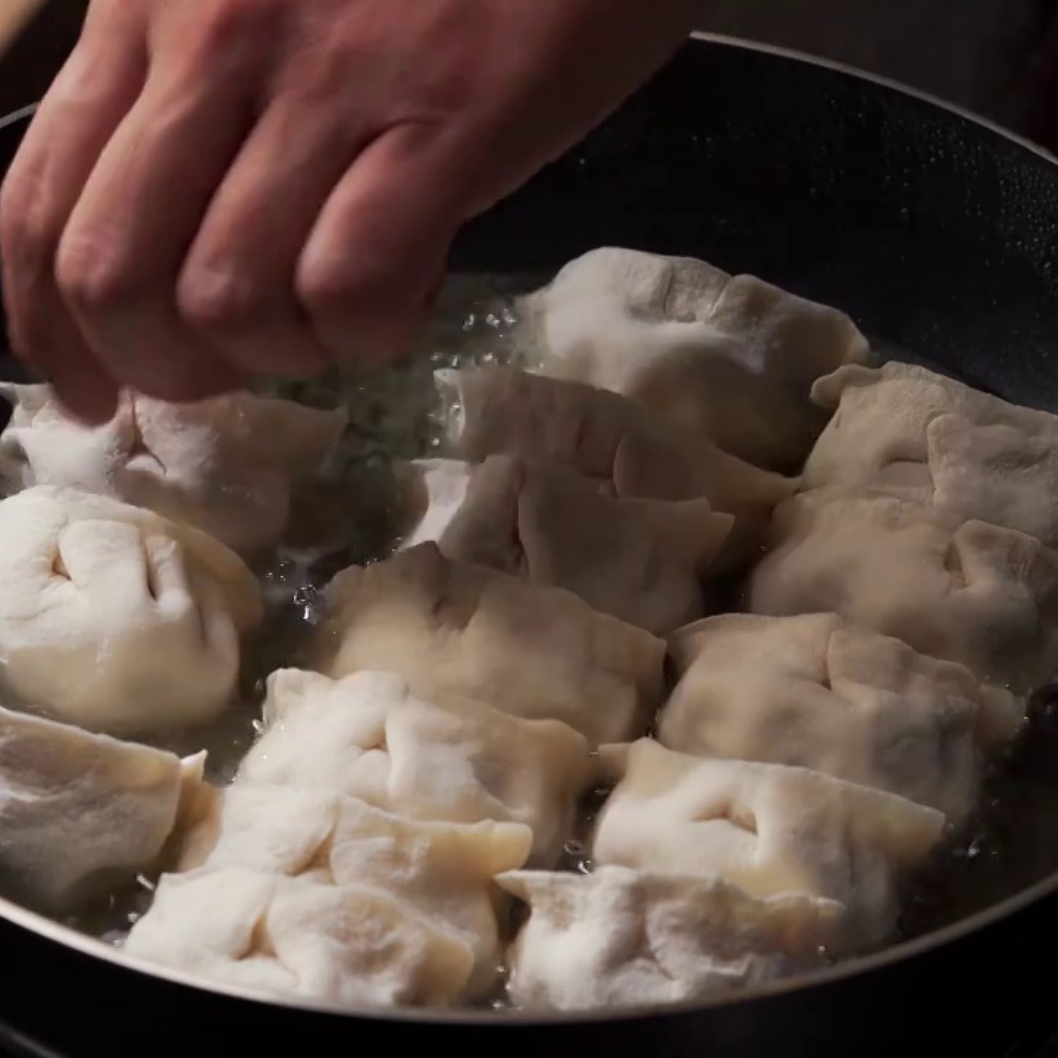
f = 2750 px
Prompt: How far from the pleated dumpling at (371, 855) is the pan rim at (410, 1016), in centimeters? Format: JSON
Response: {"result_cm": 7.6}

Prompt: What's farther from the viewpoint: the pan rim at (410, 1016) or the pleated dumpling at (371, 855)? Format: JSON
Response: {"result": "pleated dumpling"}

